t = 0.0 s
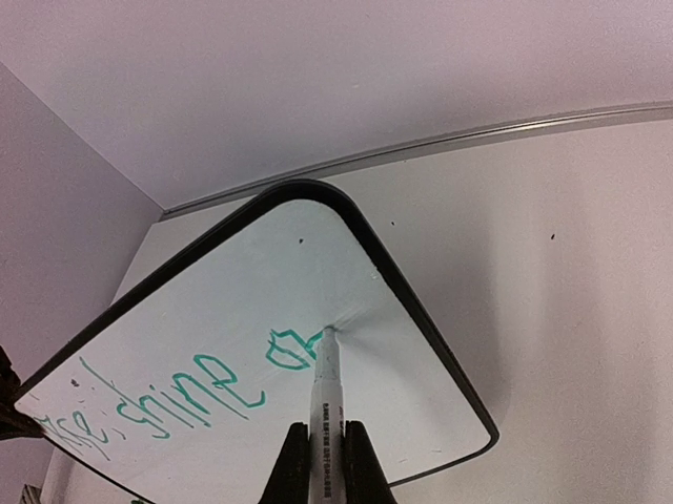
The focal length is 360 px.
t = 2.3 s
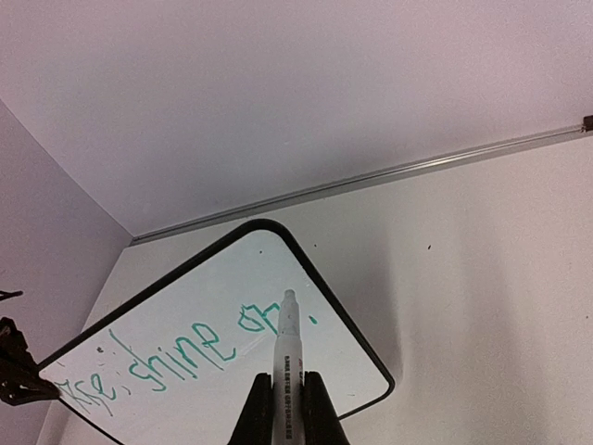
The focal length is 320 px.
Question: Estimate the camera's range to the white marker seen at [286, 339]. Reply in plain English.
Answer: The camera is 10.6 cm from the white marker seen at [286, 339].

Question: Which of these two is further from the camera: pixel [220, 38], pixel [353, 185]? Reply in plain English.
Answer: It would be pixel [353, 185].

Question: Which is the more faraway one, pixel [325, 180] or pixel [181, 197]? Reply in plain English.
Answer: Pixel [181, 197] is the farther one.

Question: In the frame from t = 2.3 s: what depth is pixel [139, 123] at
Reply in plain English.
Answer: That's 57.0 cm.

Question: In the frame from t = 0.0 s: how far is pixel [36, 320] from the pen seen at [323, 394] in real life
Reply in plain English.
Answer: Around 75.9 cm, point to point.

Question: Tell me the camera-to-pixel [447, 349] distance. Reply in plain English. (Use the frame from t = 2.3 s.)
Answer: 27.7 cm from the camera.

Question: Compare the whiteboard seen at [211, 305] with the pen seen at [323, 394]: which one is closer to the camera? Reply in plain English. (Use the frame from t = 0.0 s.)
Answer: The pen, I think.

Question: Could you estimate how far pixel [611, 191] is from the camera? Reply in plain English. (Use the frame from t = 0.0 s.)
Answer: It's roughly 25.6 cm from the lens.

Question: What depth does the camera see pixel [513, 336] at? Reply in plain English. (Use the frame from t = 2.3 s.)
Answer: Approximately 24.4 cm.

